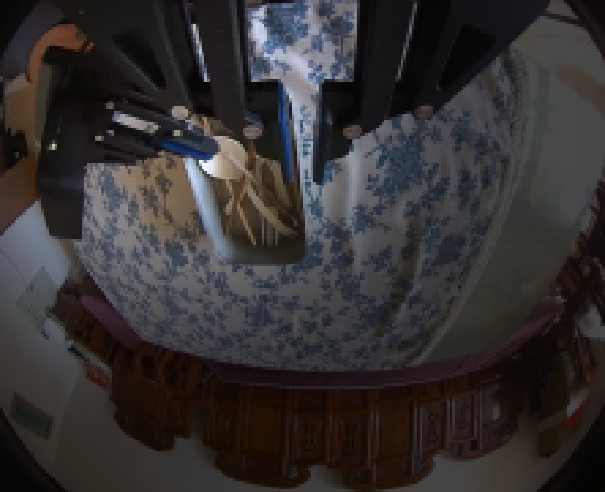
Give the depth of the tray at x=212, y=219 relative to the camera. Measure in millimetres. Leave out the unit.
278

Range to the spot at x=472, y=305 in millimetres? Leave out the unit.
400

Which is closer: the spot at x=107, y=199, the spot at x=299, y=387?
spot at x=107, y=199

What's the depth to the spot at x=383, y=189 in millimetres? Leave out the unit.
275

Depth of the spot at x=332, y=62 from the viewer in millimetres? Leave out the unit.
193

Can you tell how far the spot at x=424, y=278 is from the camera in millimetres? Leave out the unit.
359

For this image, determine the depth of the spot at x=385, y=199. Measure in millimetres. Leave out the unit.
282

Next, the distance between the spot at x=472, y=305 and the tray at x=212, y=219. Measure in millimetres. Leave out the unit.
536

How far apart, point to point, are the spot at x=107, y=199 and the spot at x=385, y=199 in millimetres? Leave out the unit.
471

